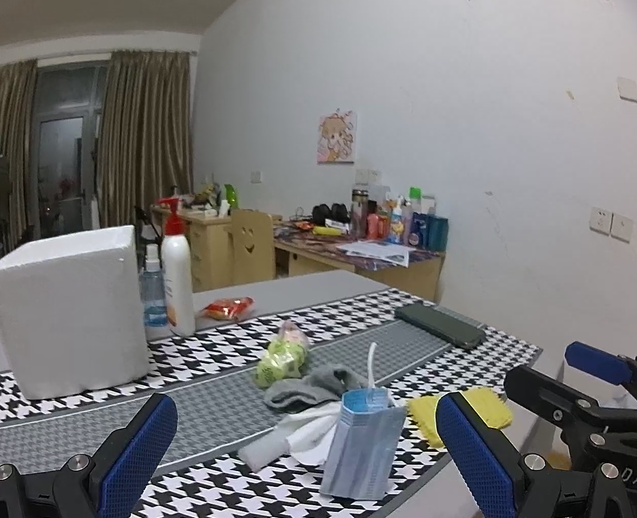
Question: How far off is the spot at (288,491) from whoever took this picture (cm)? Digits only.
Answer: 19.1

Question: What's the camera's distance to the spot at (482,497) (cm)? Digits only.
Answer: 6.1

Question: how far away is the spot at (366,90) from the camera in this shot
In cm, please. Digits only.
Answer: 150.5

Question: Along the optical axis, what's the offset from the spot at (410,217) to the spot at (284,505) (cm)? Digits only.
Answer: -115.5

